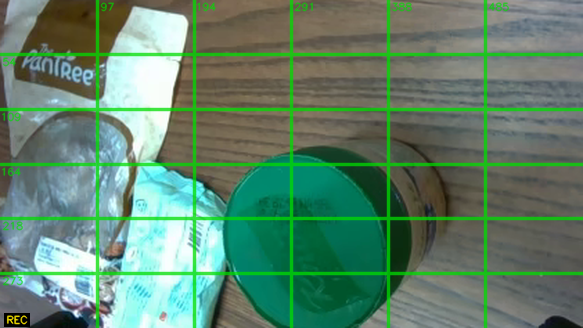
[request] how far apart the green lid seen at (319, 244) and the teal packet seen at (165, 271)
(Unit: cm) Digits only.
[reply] 16.4
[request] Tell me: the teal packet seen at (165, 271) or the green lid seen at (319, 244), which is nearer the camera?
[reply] green lid
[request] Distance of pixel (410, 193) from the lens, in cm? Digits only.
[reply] 16.3
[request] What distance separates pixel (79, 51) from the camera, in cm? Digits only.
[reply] 28.9
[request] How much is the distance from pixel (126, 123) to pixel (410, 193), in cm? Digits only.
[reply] 20.2
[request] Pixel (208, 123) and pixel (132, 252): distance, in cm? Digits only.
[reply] 10.1
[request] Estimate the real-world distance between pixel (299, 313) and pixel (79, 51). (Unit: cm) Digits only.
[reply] 22.4
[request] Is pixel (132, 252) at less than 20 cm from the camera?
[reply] no
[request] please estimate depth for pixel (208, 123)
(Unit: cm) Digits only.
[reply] 27.7
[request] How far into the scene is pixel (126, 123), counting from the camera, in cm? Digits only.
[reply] 29.4
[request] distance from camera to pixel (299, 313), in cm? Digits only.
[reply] 15.7
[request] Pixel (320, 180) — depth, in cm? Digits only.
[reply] 14.8
